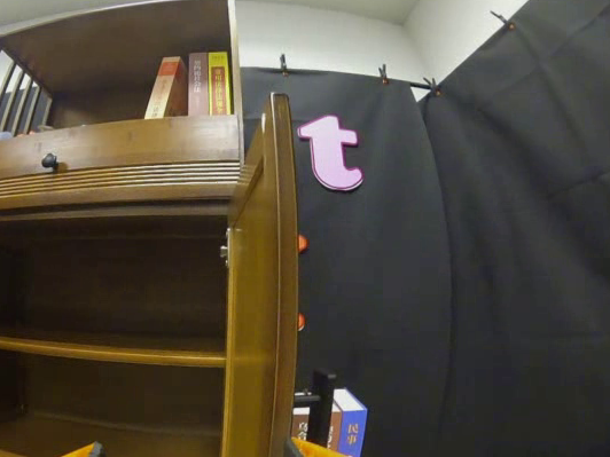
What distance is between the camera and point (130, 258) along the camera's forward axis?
79.1 cm

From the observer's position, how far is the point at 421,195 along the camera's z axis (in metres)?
1.156

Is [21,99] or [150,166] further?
[21,99]

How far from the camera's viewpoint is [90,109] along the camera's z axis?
92.8 centimetres

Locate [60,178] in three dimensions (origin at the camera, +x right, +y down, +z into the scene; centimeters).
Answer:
(-37.0, -10.3, 47.5)

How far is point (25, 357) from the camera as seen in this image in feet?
2.228

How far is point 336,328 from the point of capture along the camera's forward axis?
1.018 m

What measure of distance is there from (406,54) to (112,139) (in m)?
1.900

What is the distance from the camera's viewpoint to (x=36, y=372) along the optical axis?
0.676 meters

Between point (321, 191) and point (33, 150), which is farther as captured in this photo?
point (321, 191)

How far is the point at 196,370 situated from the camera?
757 mm

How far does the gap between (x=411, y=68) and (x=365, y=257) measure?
1396 mm

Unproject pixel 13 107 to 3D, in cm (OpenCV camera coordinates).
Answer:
(-73.4, -41.9, 71.1)

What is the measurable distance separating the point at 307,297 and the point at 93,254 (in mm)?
599

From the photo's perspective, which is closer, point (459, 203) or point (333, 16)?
point (459, 203)

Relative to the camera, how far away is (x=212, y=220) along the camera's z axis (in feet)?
1.811

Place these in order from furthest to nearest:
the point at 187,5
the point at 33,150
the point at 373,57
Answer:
the point at 373,57, the point at 187,5, the point at 33,150

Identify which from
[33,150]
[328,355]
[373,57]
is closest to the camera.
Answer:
[33,150]

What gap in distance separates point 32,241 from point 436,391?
1.216 m

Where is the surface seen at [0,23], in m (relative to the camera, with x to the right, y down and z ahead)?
(-1.752, -1.703, 1.433)

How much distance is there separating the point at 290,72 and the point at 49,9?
171.9 cm

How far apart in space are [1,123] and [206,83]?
546 mm

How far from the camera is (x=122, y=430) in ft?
2.180
